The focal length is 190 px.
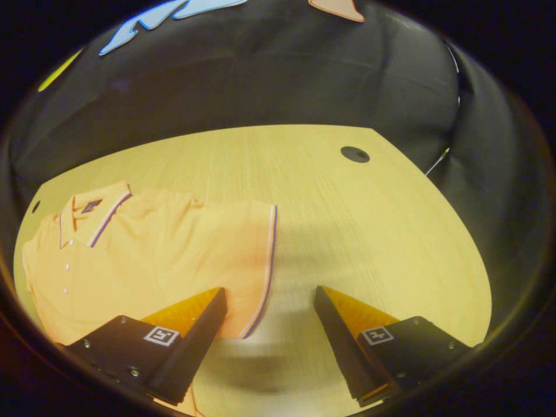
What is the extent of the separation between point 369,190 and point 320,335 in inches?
9.13

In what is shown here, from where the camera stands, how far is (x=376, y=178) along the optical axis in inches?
11.38

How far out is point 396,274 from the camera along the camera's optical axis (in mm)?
168

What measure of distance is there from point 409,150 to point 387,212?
0.520 meters

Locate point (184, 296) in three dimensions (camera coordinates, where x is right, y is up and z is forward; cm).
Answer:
(-8.1, -8.7, 13.1)

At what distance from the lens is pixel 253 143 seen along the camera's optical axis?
357mm

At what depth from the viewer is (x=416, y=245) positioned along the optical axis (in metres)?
0.197

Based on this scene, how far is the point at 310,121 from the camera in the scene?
46.3cm

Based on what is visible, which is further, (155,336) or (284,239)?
(284,239)

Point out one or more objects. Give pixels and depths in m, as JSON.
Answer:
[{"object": "pale wooden table", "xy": [363, 232], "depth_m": 0.203}, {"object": "orange polo shirt", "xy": [148, 255], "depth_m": 0.156}]

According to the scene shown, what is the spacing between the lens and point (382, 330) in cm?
6.4

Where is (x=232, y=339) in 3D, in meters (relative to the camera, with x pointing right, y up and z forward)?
(-0.037, -0.125, 0.117)

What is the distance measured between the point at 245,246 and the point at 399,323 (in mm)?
154

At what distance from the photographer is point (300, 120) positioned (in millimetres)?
454

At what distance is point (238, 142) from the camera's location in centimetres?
35.8

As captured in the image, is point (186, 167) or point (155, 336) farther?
point (186, 167)

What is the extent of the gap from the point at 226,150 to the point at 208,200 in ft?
0.508

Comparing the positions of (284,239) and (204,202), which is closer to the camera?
(284,239)
